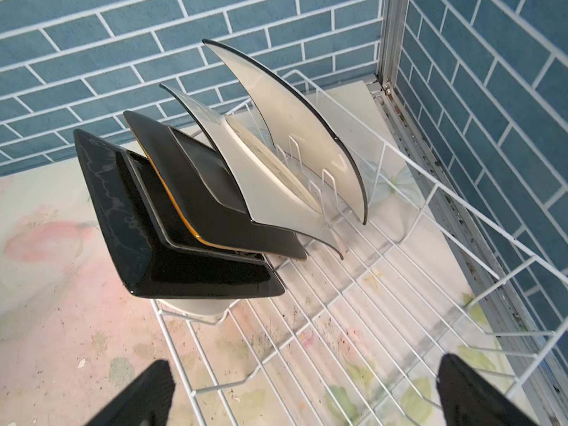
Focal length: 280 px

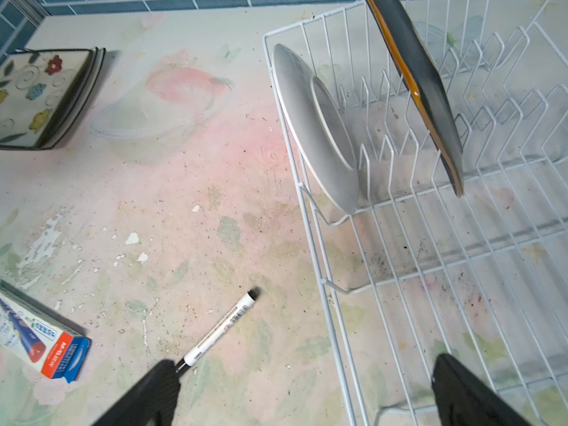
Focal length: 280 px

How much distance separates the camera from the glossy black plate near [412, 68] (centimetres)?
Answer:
16.3 centimetres.
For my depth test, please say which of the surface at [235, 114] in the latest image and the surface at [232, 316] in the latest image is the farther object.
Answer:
The surface at [235, 114] in the latest image.
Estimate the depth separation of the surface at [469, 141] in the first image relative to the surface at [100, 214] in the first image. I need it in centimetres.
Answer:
18.6 centimetres.
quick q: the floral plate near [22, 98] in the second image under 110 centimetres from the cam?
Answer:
Yes.
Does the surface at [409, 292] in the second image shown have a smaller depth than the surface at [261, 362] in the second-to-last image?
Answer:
Yes.
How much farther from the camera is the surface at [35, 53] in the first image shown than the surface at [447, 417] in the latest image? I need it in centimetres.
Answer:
40.6 centimetres.
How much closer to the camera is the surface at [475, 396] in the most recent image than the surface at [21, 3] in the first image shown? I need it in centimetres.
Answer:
36.3 centimetres.
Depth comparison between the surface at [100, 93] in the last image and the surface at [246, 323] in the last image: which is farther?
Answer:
The surface at [100, 93] in the last image.
